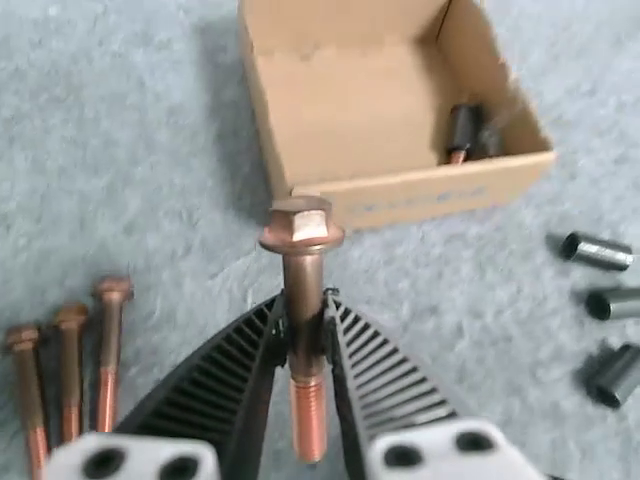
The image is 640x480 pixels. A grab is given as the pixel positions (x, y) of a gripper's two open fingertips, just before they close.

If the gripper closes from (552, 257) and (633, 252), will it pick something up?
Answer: Yes

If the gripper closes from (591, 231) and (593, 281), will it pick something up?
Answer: Yes

